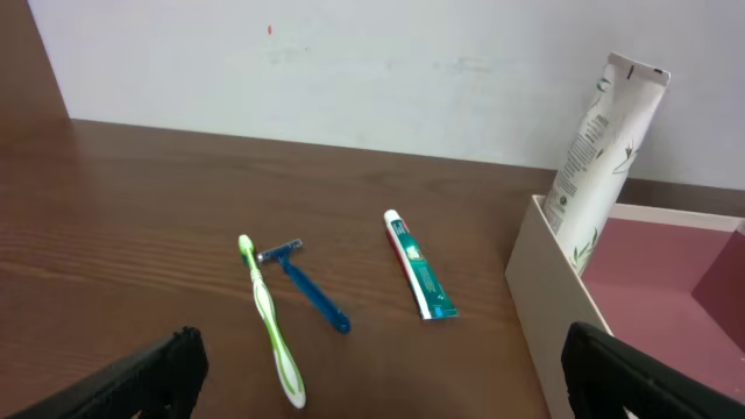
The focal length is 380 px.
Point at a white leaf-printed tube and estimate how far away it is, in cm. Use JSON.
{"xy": [632, 83], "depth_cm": 24.1}
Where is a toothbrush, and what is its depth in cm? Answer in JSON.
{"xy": [288, 373], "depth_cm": 25.4}
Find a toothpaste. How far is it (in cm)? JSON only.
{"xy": [433, 302], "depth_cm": 32.4}
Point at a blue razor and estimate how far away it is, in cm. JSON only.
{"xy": [277, 255], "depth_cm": 36.7}
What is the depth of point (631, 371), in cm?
7.1
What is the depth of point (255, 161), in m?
0.551
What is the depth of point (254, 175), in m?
0.512
